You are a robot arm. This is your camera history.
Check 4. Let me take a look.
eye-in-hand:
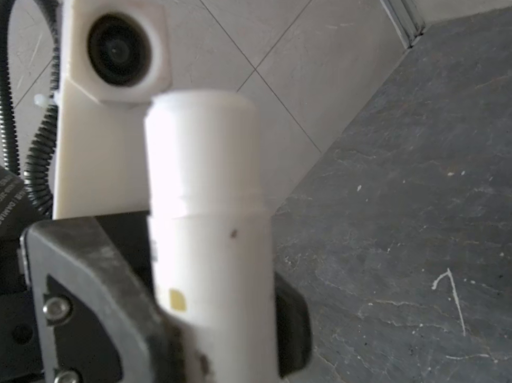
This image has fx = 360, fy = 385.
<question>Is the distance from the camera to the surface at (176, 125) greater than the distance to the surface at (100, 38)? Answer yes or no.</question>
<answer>no</answer>
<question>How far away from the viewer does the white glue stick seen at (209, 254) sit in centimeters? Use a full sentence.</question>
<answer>Looking through the camera, the white glue stick seen at (209, 254) is about 6.0 cm away.</answer>
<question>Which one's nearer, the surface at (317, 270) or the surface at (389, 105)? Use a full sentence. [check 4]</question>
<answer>Looking at the surface at (317, 270) and the surface at (389, 105), the camera sits closer to the surface at (317, 270).</answer>
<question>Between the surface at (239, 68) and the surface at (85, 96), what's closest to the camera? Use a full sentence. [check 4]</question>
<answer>Comparing the surface at (239, 68) with the surface at (85, 96), the nearer to the camera is the surface at (85, 96).</answer>
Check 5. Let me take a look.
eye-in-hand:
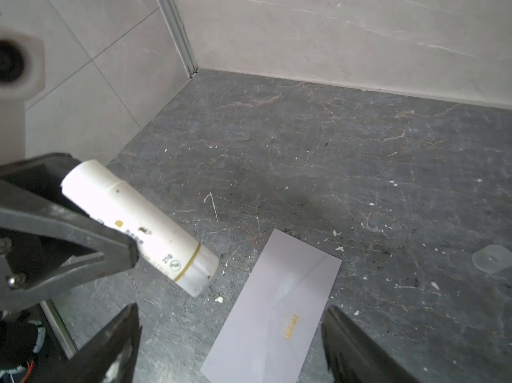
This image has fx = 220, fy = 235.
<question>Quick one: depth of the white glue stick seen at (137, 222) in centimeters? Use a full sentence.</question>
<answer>The depth of the white glue stick seen at (137, 222) is 10.6 cm.</answer>
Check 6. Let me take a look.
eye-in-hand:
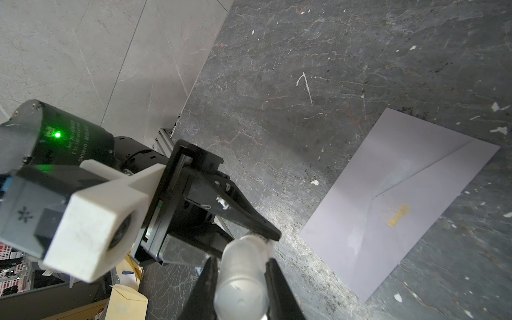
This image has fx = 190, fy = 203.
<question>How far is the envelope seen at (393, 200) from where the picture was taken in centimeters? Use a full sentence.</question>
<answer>From where the picture was taken, the envelope seen at (393, 200) is about 25.2 cm away.</answer>
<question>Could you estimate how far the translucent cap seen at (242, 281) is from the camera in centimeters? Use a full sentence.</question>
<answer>In camera coordinates, the translucent cap seen at (242, 281) has a depth of 7.6 cm.</answer>
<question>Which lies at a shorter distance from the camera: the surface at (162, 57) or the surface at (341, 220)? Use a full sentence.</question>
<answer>Between the surface at (162, 57) and the surface at (341, 220), the one more in the foreground is the surface at (341, 220).</answer>
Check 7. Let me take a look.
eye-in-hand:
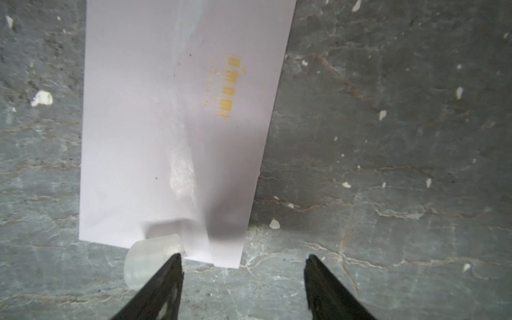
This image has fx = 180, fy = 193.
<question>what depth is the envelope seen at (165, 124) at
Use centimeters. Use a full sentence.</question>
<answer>The scene depth at the envelope seen at (165, 124) is 10.8 cm.</answer>
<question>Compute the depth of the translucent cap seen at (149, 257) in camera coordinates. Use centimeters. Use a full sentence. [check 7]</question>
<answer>The scene depth at the translucent cap seen at (149, 257) is 11.1 cm.</answer>
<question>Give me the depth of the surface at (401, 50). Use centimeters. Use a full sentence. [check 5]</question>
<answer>The distance from the camera to the surface at (401, 50) is 45.8 cm.</answer>
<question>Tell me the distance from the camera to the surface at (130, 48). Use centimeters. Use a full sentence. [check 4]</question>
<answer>The camera sees the surface at (130, 48) at a depth of 12.9 cm.</answer>
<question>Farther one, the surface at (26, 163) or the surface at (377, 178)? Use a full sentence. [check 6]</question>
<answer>Comparing the surface at (26, 163) with the surface at (377, 178), the object at greater depth is the surface at (377, 178).</answer>
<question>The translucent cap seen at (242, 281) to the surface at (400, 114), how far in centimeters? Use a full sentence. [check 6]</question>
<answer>The vector from the translucent cap seen at (242, 281) to the surface at (400, 114) has a length of 29.0 cm.</answer>
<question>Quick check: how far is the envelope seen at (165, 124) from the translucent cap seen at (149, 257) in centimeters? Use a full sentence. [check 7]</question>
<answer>The straight-line distance between the envelope seen at (165, 124) and the translucent cap seen at (149, 257) is 7.8 cm.</answer>
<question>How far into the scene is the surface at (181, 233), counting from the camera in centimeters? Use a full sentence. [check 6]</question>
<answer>The surface at (181, 233) has a depth from the camera of 14.2 cm.</answer>
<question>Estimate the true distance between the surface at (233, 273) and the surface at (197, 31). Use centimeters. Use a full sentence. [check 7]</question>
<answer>Between the surface at (233, 273) and the surface at (197, 31), the distance is 15.0 cm.</answer>
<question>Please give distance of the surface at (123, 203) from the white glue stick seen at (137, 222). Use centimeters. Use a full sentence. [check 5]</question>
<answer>The real-world distance between the surface at (123, 203) and the white glue stick seen at (137, 222) is approximately 1.2 cm.</answer>
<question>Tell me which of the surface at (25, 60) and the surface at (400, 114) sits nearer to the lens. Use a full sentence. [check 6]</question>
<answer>Comparing how far the surface at (25, 60) and the surface at (400, 114) are from the camera, the nearer is the surface at (400, 114).</answer>
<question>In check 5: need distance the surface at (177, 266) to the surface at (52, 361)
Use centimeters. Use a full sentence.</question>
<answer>A string stretched from the surface at (177, 266) to the surface at (52, 361) would measure 41.8 cm.</answer>
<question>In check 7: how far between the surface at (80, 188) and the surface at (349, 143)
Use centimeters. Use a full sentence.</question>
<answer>The segment joining the surface at (80, 188) and the surface at (349, 143) has a length of 17.5 cm.</answer>
